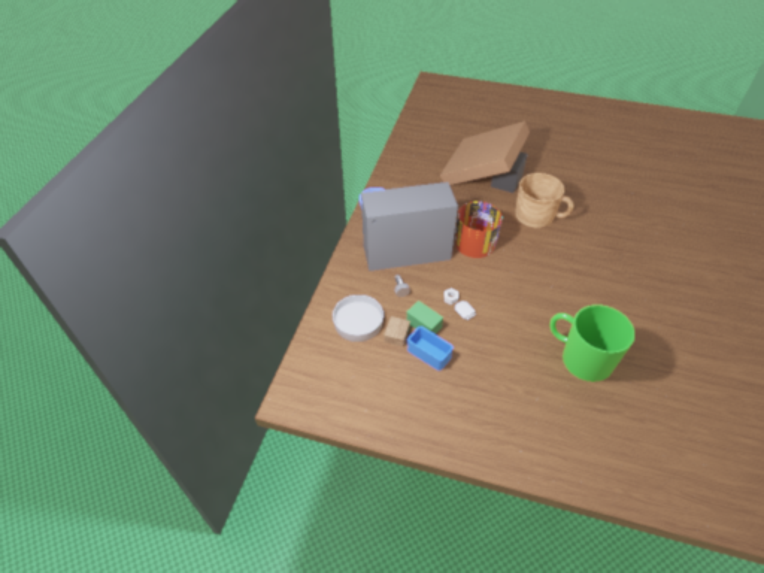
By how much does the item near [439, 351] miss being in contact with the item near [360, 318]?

6.5 centimeters

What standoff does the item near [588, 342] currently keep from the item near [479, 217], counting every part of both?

22.6 centimeters

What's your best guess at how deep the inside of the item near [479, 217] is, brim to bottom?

7.5 centimeters

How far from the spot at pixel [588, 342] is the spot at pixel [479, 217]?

35.4 centimeters

